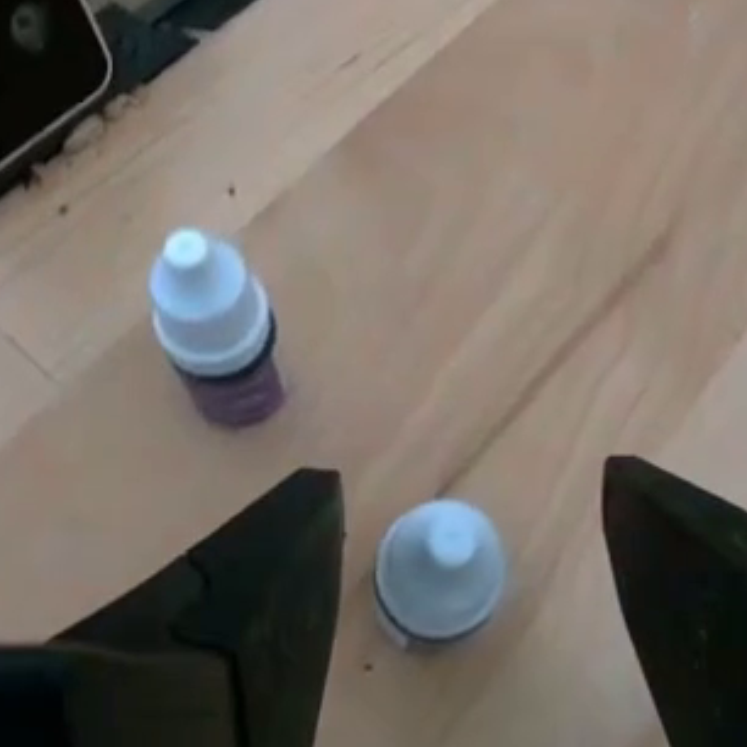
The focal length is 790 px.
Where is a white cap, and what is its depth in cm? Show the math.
Location: (208, 296)
Endpoints: (155, 302), (267, 302)
Size in the image = 267 − 155 = 112 px
Actual size ≈ 1.7 cm
Distance = focal length × actual size / size in the image = 790 × 1.7 / 112 = 12.0 cm
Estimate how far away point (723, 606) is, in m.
0.072
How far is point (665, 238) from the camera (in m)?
0.169
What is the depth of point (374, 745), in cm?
12.7
